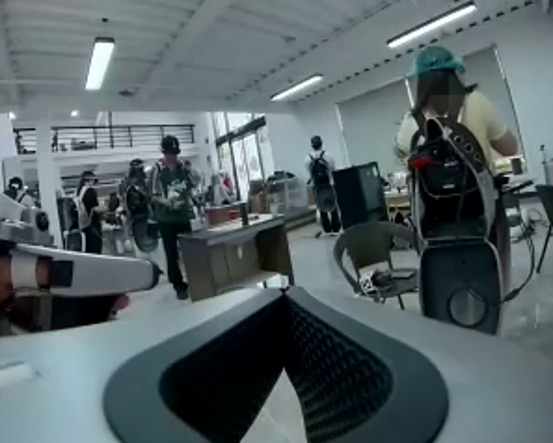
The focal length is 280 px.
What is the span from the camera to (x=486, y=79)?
3.382 meters

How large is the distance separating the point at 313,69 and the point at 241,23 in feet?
5.130

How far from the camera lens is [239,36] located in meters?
2.900

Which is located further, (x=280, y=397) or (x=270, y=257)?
(x=270, y=257)

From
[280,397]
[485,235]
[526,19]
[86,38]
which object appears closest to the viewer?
[485,235]

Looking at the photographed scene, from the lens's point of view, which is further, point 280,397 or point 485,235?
point 280,397

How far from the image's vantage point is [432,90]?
0.962m

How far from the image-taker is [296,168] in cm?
470.7

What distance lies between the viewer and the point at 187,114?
4459 millimetres

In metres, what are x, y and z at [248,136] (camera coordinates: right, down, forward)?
(-0.458, -1.341, 4.332)

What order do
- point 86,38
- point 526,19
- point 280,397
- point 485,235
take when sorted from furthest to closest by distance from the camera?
1. point 526,19
2. point 86,38
3. point 280,397
4. point 485,235

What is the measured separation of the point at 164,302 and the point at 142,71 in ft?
9.880

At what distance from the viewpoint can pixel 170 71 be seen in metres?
3.192

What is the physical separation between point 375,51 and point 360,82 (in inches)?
23.66

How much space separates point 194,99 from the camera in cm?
429.8

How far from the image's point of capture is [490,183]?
856 mm

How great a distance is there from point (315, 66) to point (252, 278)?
125.54 inches

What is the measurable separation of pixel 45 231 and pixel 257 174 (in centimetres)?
427.5

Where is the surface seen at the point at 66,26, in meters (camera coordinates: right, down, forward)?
(-2.154, -1.784, 1.978)

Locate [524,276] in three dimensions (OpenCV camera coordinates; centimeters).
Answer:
(179.9, 50.6, 170.0)

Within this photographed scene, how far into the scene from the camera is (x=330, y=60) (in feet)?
12.037

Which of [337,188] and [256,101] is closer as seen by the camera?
[337,188]

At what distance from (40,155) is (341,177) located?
4103 millimetres
